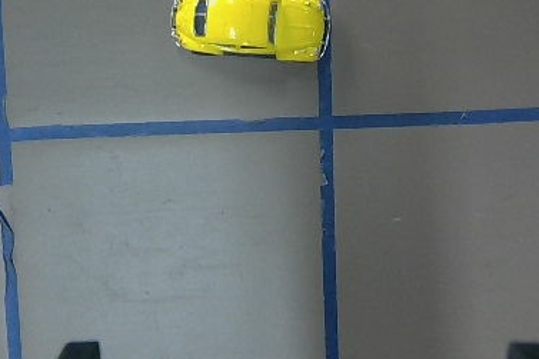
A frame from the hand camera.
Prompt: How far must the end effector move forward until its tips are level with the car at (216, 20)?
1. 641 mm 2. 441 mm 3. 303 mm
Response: 3

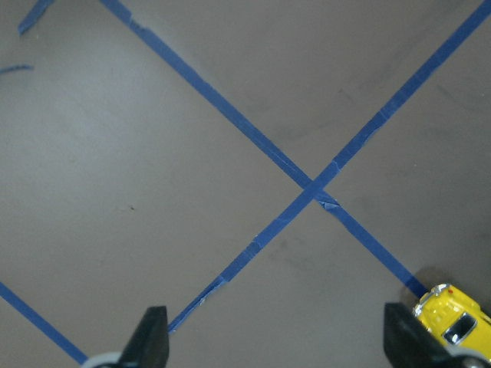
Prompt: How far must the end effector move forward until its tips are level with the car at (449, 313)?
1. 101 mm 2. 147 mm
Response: 1

